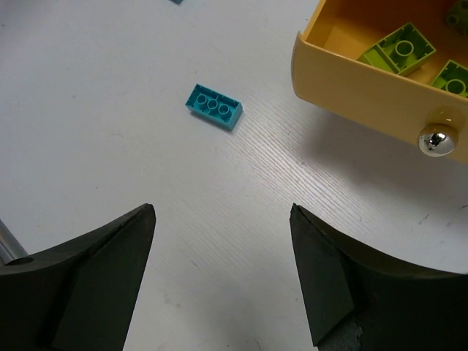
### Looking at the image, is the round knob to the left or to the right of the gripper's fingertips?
right

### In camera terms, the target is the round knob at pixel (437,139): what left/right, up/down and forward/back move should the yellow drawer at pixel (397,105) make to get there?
right 2.5 cm, then down 2.3 cm, then back 0.4 cm

